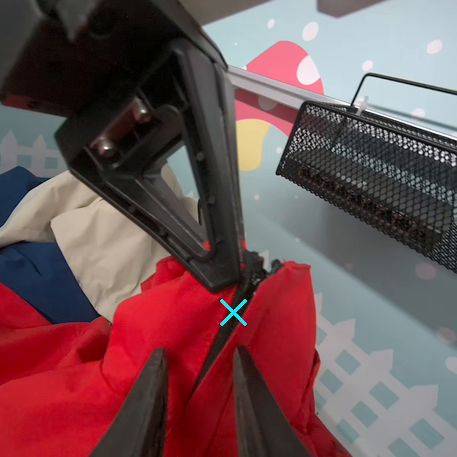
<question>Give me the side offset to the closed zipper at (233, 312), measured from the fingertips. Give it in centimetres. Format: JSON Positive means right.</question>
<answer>{"right_cm": 1.2}</answer>
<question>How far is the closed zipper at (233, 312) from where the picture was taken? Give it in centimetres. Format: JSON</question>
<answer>{"result_cm": 10.2}</answer>
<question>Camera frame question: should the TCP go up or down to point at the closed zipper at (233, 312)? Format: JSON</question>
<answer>{"result": "up"}</answer>
